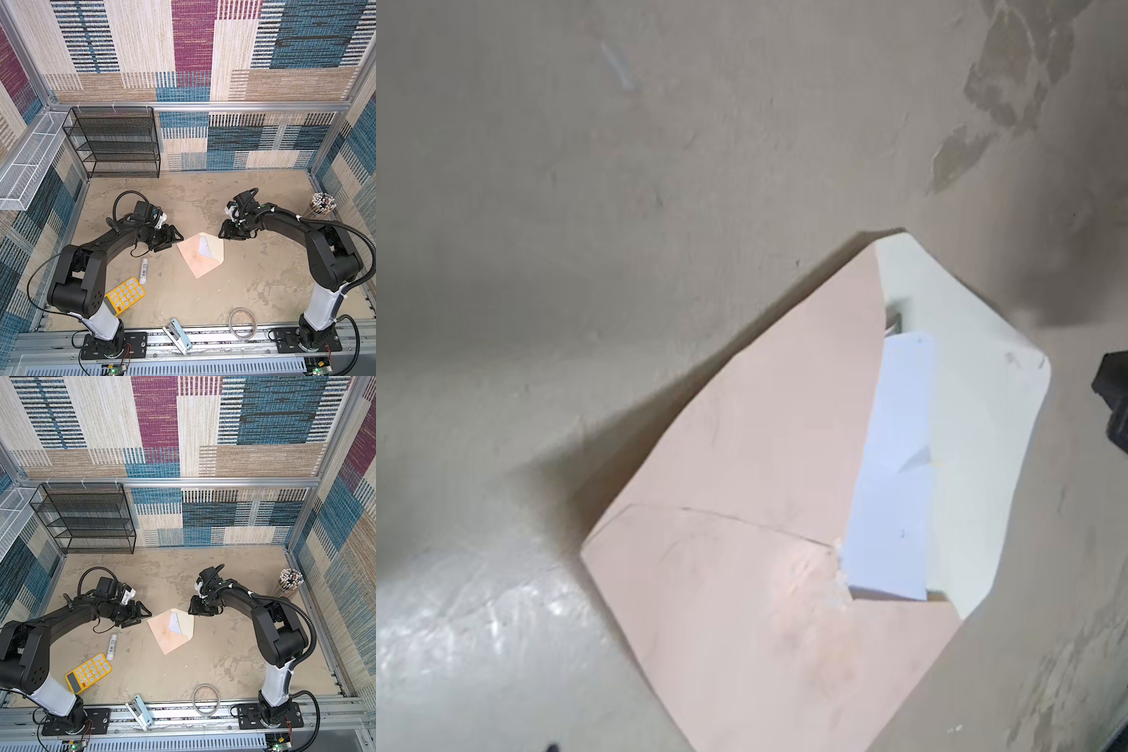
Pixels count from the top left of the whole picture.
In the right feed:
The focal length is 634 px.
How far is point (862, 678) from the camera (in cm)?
22.6
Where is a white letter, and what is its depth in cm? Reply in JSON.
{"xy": [897, 475], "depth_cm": 20.9}
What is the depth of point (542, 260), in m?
0.119
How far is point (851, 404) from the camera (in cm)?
18.7
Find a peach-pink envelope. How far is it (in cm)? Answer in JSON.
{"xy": [762, 574], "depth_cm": 17.8}
